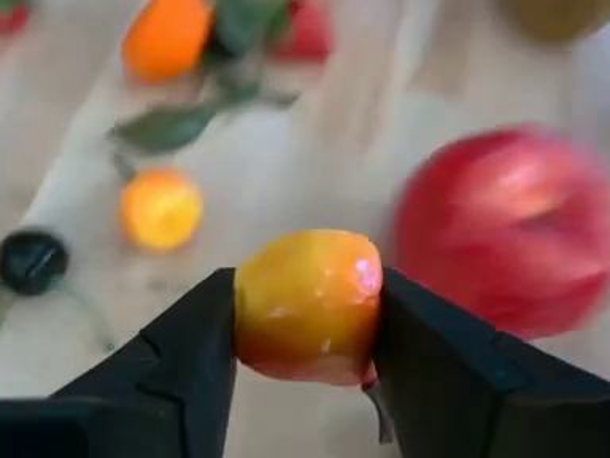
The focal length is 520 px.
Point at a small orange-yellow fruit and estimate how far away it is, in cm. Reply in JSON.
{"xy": [305, 306], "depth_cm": 8.7}
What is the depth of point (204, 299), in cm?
8.8
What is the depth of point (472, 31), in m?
0.292
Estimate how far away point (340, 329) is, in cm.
8.8
